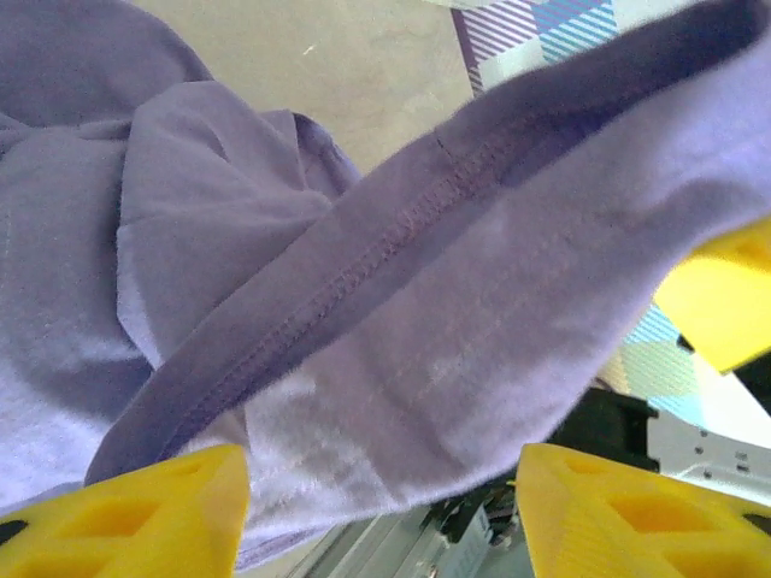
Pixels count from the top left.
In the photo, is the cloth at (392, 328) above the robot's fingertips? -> Yes.
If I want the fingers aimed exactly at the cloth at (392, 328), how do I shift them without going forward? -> 0.1 inches right and 0.7 inches up.
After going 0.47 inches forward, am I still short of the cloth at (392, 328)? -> Yes.
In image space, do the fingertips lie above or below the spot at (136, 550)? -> Above.
